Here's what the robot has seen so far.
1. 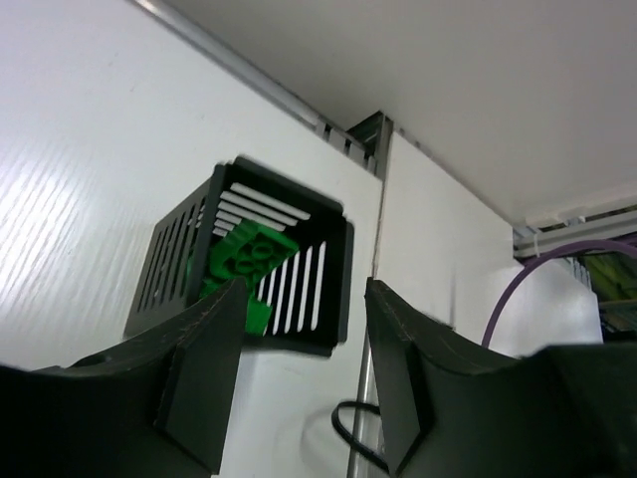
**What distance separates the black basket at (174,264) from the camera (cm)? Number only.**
19.0

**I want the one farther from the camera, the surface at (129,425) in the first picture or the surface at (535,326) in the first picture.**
surface at (535,326) in the first picture

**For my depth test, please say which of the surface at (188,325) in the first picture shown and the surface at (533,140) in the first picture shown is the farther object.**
surface at (533,140) in the first picture shown

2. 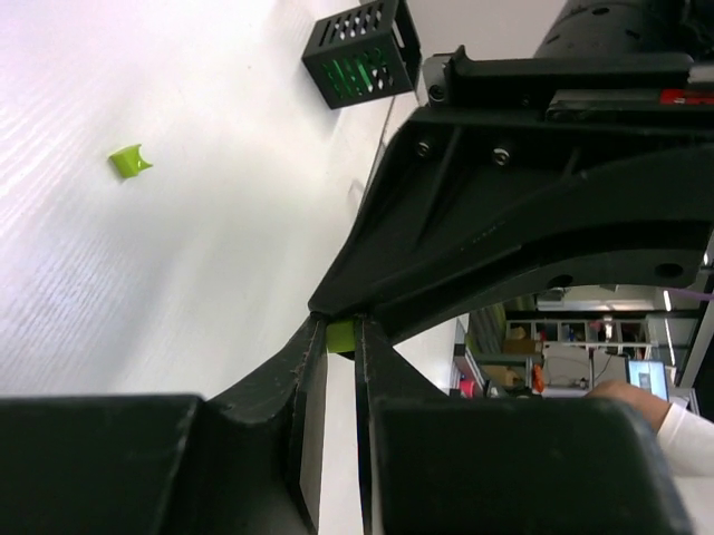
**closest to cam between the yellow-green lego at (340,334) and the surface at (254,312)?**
yellow-green lego at (340,334)

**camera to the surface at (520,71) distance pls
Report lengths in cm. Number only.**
14.1

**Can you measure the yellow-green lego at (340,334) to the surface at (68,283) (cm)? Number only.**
18.9

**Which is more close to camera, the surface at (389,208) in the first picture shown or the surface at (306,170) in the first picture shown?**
surface at (306,170) in the first picture shown

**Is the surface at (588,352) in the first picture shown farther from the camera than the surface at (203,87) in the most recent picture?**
Nope

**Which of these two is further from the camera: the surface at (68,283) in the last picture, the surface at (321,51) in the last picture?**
surface at (321,51) in the last picture

